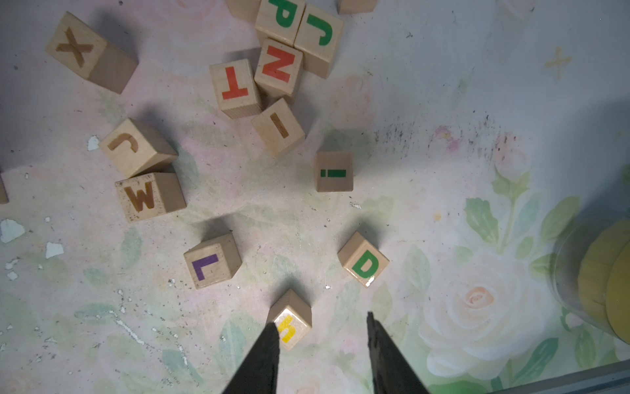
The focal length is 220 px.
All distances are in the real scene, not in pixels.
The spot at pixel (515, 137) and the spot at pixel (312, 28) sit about 8 inches from each other.
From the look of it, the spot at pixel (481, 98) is 8 inches from the camera.
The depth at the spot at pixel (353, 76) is 8 inches.
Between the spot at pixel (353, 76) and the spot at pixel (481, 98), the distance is 5 inches.
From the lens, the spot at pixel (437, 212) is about 9 inches away.
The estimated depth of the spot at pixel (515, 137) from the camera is 8 inches.
